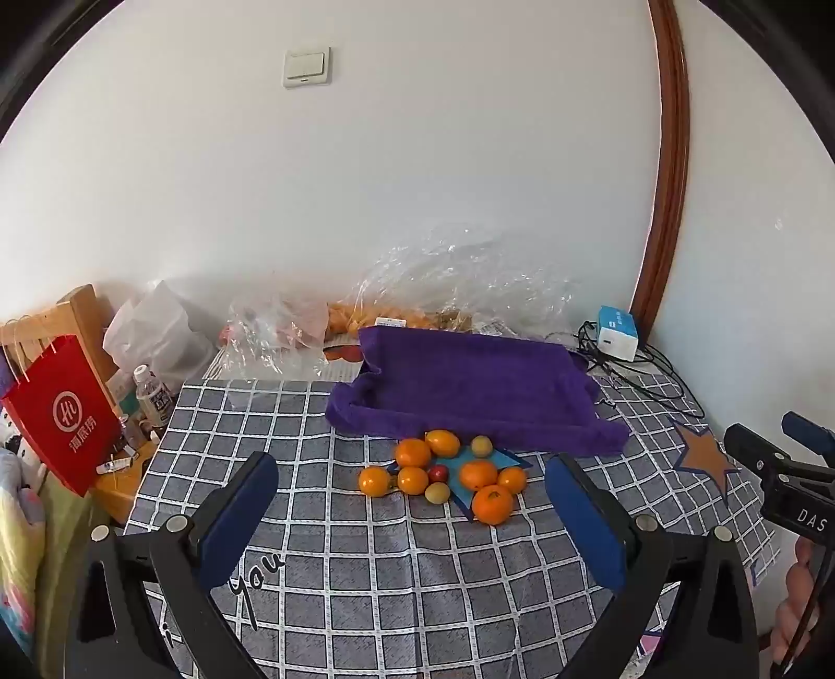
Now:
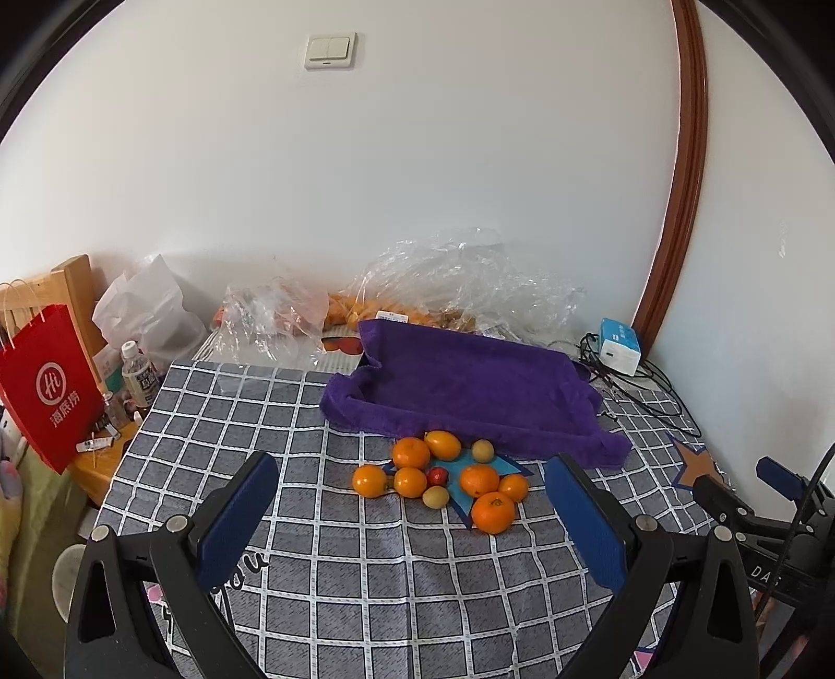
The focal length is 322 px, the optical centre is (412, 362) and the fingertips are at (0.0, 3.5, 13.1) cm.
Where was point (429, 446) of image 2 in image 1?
[429, 445]
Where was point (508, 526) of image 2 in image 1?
[508, 516]
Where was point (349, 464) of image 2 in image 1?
[356, 467]
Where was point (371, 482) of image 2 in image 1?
[376, 482]
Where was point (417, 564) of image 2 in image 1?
[421, 557]
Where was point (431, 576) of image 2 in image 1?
[435, 567]
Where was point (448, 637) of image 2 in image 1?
[452, 624]
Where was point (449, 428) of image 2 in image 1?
[448, 426]
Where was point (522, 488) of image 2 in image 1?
[520, 480]
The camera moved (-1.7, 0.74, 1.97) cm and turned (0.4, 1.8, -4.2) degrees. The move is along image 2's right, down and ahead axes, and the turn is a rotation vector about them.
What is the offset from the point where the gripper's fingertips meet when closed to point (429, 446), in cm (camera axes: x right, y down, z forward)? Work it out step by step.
Match in image 1: (429, 445)
Lens distortion: small
With the camera's turn undone = (429, 445) rotated by (-0.4, -1.8, 4.2) degrees = (413, 448)
Disparity in x = 413 - 429 = -16 px
Pixels from centre = 413 - 412 = 1 px
Depth = (focal length * move right - pixels from centre * move ahead) / disparity = (322 * (-1.7) - 1 * 1.97) / (-16) = (-547.4 - 1.97) / (-16) = -549.37 / (-16) = 34.3 cm
Right of the camera: about 1.8 cm
Down from the camera: about 9.1 cm
Offset = (right, down, depth) - fingertips = (1.8, 9.1, 34.3) - (0.0, 3.5, 13.1) = (1.8, 5.6, 21.2) cm
Between the fingers? no
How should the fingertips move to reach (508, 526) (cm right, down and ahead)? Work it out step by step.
Match in image 1: (508, 516)
Lens distortion: too large to triangulate
Estimated depth: about 26.7 cm
Right of the camera: about 9.1 cm
Down from the camera: about 15.5 cm
Offset = (right, down, depth) - fingertips = (9.1, 15.5, 26.7) - (0.0, 3.5, 13.1) = (9.1, 12.0, 13.6) cm
Between the fingers? no
